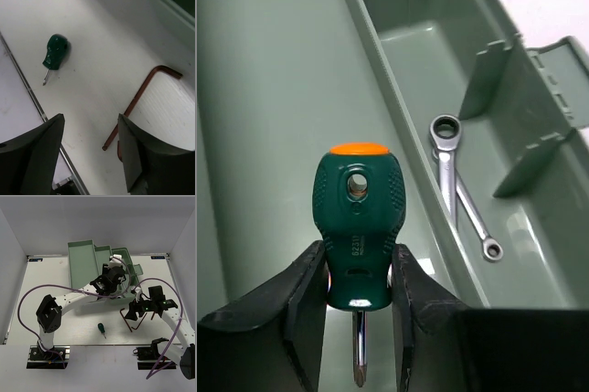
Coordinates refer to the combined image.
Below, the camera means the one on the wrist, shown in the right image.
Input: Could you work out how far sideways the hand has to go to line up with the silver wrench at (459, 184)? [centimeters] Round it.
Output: 9 cm to the right
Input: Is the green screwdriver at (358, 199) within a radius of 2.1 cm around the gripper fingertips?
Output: no
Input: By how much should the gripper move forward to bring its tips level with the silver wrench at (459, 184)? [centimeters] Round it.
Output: 18 cm
